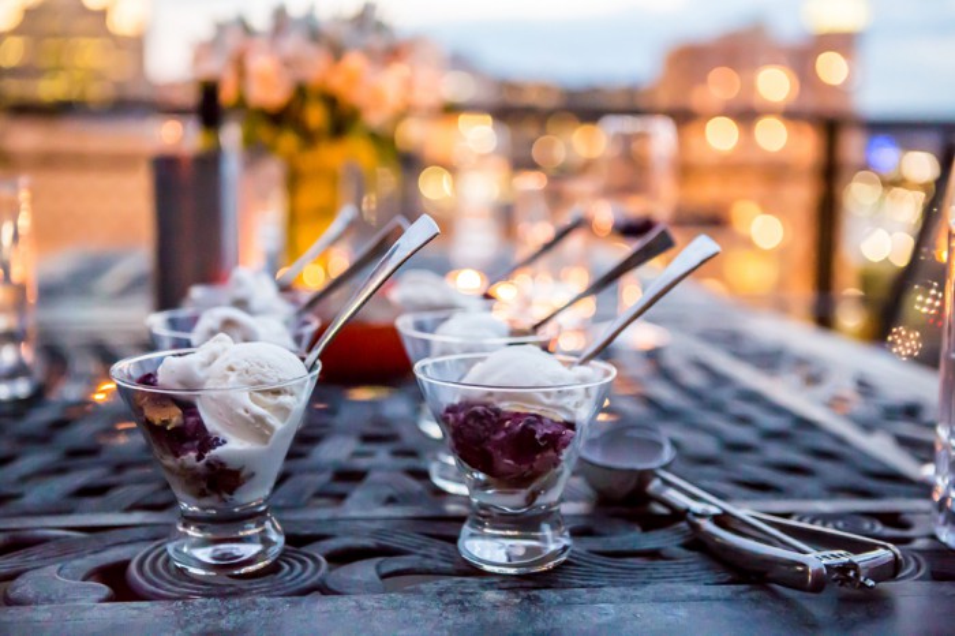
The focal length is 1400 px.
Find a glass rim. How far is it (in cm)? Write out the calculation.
Pixel: (205, 391)
Edges: (109, 371), (314, 377)
Size in the image = sqrt((314 - 109)^2 + (377 - 371)^2) = 205 px
True size: about 10.0 cm
Depth = focal length * true size / size in the image = 1400 * 10.0 / 205 = 68.3 cm
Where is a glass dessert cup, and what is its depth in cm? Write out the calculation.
Pixel: (216, 464)
Edges: (180, 350), (251, 571)
Size in the image = sqrt((251 - 180)^2 + (571 - 350)^2) = 232 px
True size: about 11.3 cm
Depth = focal length * true size / size in the image = 1400 * 11.3 / 232 = 68.2 cm
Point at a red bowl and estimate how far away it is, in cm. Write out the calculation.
Pixel: (366, 355)
Edges: (322, 359), (404, 350)
Size in the image = sqrt((404 - 322)^2 + (359 - 350)^2) = 82 px
True size: about 6.7 cm
Depth = focal length * true size / size in the image = 1400 * 6.7 / 82 = 114.4 cm
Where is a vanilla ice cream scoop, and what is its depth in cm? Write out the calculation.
Pixel: (247, 384)
Edges: (160, 365), (300, 404)
Size in the image = sqrt((300 - 160)^2 + (404 - 365)^2) = 145 px
True size: about 7.0 cm
Depth = focal length * true size / size in the image = 1400 * 7.0 / 145 = 67.6 cm
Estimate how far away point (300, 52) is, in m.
1.45
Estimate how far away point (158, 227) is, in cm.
123.3
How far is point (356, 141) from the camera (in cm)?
152.0
